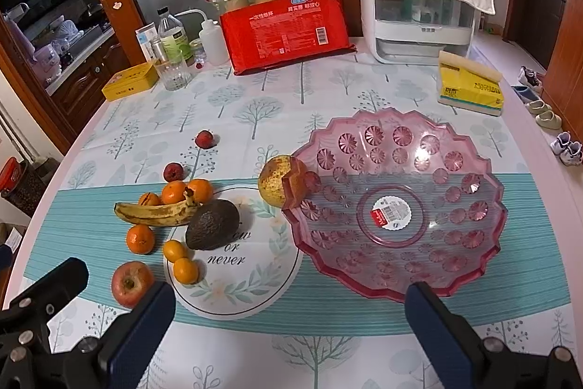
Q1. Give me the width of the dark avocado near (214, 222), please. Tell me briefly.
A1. Best guess: 2.6 inches.

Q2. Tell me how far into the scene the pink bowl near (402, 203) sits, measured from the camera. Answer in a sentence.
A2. It's 14.7 inches away.

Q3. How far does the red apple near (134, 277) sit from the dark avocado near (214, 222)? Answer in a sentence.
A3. The distance is about 5.1 inches.

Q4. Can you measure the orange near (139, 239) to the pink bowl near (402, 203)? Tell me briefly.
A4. 14.7 inches

